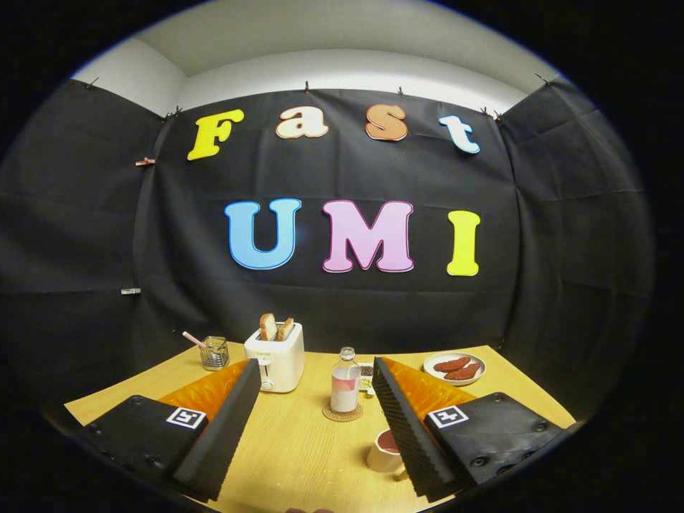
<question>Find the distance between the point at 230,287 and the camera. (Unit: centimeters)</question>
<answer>83.2cm.</answer>
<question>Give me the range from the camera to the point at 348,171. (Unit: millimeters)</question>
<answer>869mm.</answer>
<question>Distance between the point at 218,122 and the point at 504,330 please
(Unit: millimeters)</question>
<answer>1855mm.</answer>
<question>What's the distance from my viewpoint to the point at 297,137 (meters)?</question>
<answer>0.864m.</answer>
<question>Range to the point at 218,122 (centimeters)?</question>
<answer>85.7cm.</answer>
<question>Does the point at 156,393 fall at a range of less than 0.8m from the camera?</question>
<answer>Yep.</answer>
